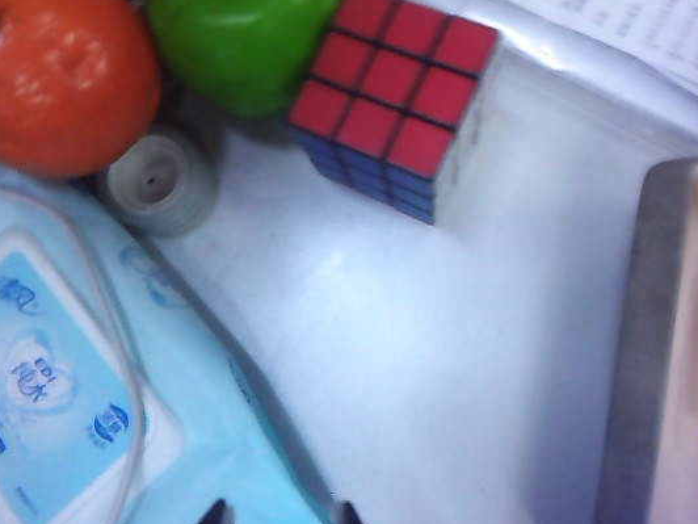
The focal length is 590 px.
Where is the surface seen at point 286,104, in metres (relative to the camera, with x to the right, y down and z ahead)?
(-0.024, -0.062, 0.234)

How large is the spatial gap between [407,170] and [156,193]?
0.12m

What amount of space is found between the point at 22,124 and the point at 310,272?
0.12m

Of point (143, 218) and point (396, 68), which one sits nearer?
point (396, 68)

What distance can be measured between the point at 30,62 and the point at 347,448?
0.18 m

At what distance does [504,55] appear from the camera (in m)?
0.25

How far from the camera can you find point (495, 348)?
23.7 centimetres

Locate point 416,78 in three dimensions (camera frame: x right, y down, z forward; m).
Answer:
(0.023, -0.061, 0.200)

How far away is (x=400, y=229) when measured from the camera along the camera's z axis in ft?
0.82

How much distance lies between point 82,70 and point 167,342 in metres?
0.10

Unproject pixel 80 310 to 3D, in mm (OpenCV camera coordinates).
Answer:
(-101, 18, 225)

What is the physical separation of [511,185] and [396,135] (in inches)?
2.77

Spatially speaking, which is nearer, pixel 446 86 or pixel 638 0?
pixel 446 86

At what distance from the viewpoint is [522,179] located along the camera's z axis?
0.25m

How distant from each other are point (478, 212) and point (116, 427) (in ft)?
0.53

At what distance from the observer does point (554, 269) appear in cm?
23.8

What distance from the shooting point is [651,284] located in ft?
0.59

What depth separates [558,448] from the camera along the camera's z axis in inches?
8.96

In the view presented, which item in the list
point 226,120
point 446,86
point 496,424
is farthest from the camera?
point 226,120

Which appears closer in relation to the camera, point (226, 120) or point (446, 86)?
point (446, 86)

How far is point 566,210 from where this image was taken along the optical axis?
24.1 centimetres

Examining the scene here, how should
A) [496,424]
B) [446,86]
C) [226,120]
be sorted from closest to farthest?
[446,86] → [496,424] → [226,120]

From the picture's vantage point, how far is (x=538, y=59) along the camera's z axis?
0.815 ft
